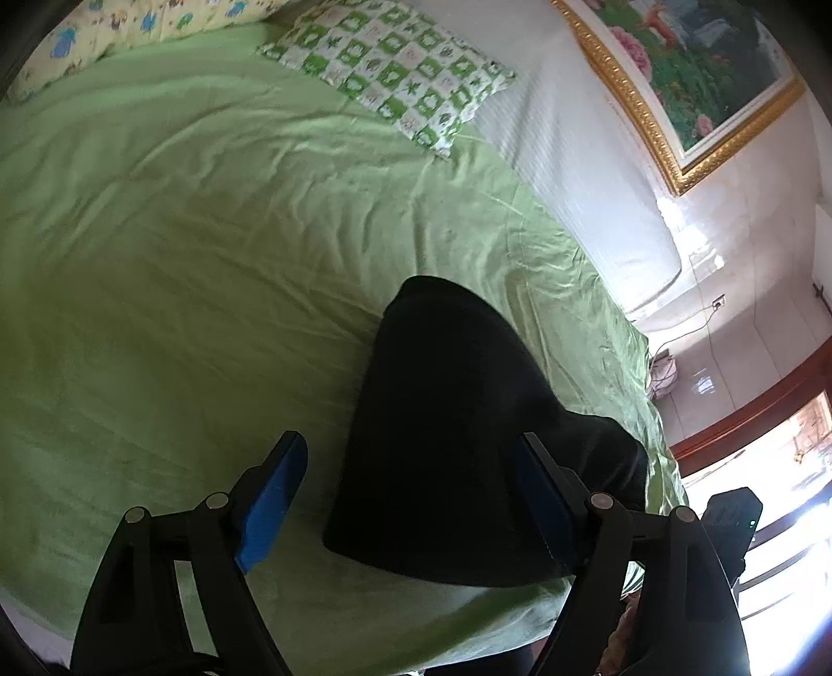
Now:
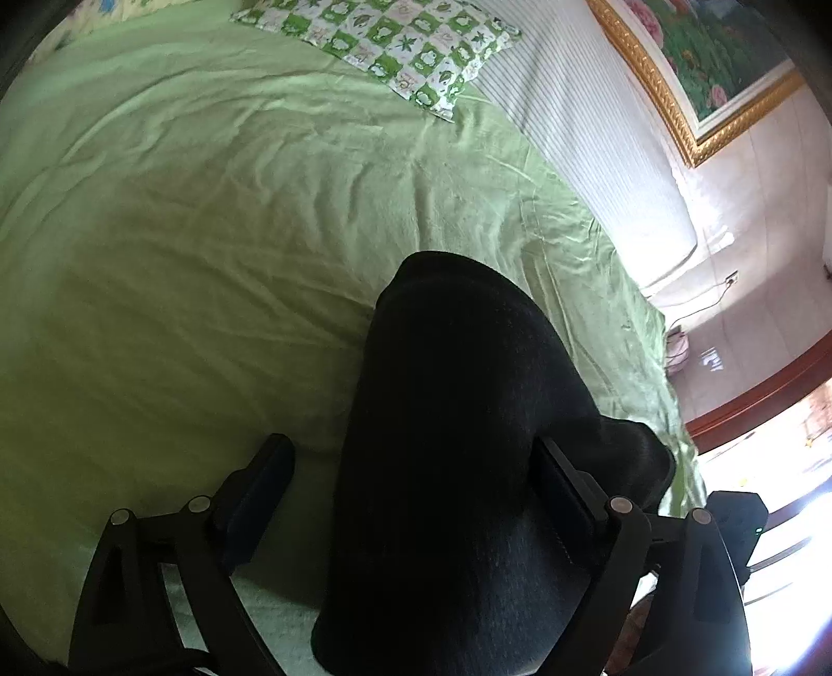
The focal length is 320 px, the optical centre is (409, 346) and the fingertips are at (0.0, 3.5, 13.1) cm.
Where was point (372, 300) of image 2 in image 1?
[380, 311]
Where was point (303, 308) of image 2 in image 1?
[330, 313]
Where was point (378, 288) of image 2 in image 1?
[384, 303]
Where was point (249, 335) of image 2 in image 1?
[295, 328]
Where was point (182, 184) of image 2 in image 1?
[237, 211]
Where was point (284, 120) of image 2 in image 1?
[311, 162]
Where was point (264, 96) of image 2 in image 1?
[293, 138]
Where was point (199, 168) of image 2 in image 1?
[249, 200]
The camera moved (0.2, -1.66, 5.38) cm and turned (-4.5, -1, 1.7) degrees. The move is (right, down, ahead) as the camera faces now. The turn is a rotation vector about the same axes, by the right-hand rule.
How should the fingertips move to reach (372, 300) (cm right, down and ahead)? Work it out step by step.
In image 1: (380, 311)
Lens distortion: too large to triangulate
Depth ≈ 16.3 cm
Right of the camera = (x - centre x) · depth / focal length = (372 - 409) · 16.3 / 320 = -1.9 cm
Down from the camera = (y - centre y) · depth / focal length = (300 - 346) · 16.3 / 320 = -2.3 cm
From the fingertips = (right, down, depth) - fingertips = (-1.9, -2.3, 16.3) - (0.0, 3.5, 13.1) = (-1.9, -5.8, 3.2) cm
Between the fingers? no
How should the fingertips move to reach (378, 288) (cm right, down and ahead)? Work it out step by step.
In image 1: (384, 303)
Lens distortion: small
With the camera's turn undone = (384, 303) rotated by (4.5, 1, -1.7) degrees = (388, 278)
Shift in x = 388 - 378 = 10 px
Pixels from centre = 388 - 409 = -21 px
Depth = (focal length · move right - pixels from centre · move ahead) / shift = (320 · 0.2 - (-21) · 5.38) / 10 = (64 - (-112.98)) / 10 = 176.98 / 10 = 17.7 cm
Right of the camera = (x - centre x) · depth / focal length = (378 - 409) · 17.7 / 320 = -1.7 cm
Down from the camera = (y - centre y) · depth / focal length = (288 - 346) · 17.7 / 320 = -3.2 cm
From the fingertips = (right, down, depth) - fingertips = (-1.7, -3.2, 17.7) - (0.0, 3.5, 13.1) = (-1.7, -6.7, 4.6) cm
Between the fingers? no
